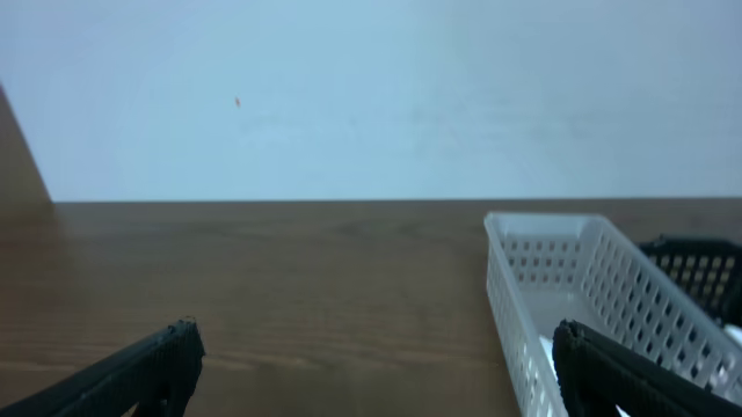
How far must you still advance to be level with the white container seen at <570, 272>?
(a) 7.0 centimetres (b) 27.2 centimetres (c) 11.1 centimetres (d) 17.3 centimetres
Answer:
(b) 27.2 centimetres
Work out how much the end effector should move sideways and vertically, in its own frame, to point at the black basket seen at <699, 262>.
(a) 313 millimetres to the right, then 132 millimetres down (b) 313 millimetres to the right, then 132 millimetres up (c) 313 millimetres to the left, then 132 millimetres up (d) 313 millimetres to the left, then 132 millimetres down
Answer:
(a) 313 millimetres to the right, then 132 millimetres down
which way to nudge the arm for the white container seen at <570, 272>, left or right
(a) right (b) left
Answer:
(a) right
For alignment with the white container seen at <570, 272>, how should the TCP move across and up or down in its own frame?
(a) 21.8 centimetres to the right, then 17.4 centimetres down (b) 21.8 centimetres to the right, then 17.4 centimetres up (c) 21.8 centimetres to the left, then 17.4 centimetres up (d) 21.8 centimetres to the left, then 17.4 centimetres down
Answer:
(a) 21.8 centimetres to the right, then 17.4 centimetres down
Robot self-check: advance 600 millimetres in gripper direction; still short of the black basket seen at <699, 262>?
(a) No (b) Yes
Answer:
(a) No
